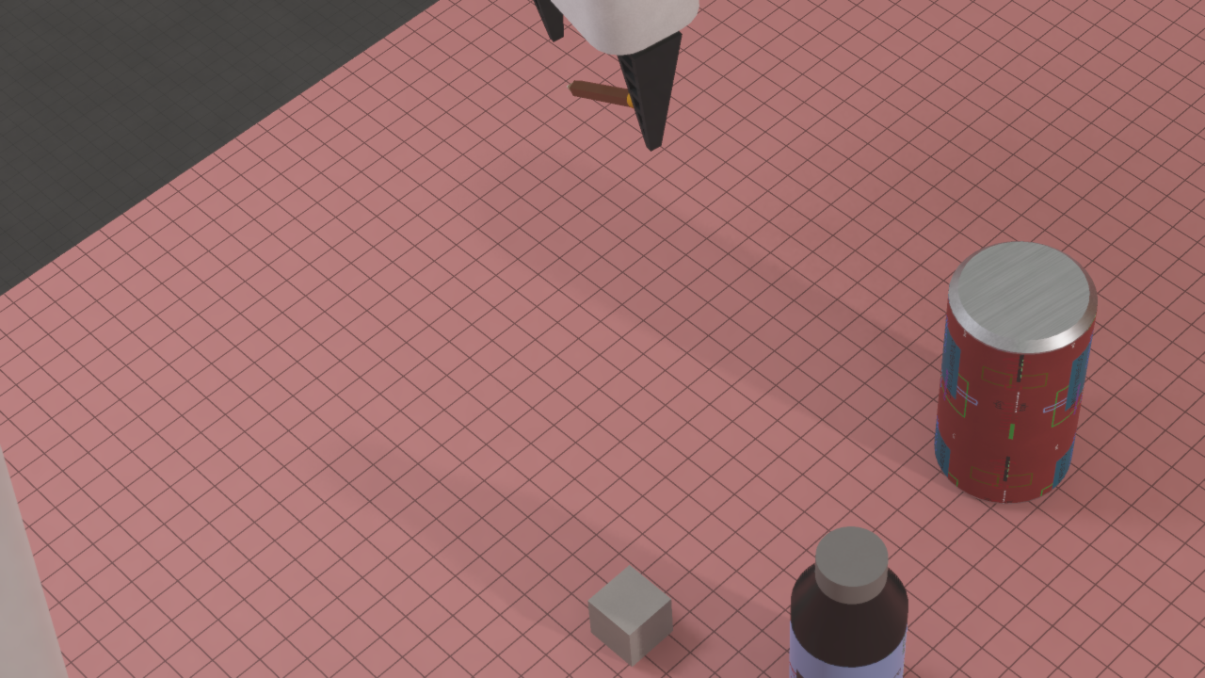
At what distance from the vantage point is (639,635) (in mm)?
1054

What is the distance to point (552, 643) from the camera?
42.41 inches

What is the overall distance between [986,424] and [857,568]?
141 millimetres

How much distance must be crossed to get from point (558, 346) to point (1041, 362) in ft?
0.891

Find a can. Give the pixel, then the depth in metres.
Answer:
[1013,370], 1.031 metres

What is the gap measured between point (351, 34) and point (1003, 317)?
1.445m

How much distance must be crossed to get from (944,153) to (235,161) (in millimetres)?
389

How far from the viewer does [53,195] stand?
225.1 cm

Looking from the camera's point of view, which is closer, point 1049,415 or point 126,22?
point 1049,415

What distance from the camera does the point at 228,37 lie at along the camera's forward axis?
2381mm

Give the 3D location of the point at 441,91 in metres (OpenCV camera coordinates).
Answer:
(-0.091, -0.139, 1.313)

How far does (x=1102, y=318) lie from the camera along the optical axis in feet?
3.881

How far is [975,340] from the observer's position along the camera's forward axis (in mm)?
1029

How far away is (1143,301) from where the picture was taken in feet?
3.899

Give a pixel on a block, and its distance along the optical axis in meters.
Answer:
(631, 615), 1.053 meters

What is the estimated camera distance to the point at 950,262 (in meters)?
1.212

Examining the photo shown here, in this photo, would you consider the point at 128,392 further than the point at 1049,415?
Yes

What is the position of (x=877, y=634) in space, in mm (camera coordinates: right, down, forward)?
(115, 123, 972)

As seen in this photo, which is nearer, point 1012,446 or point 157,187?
point 1012,446
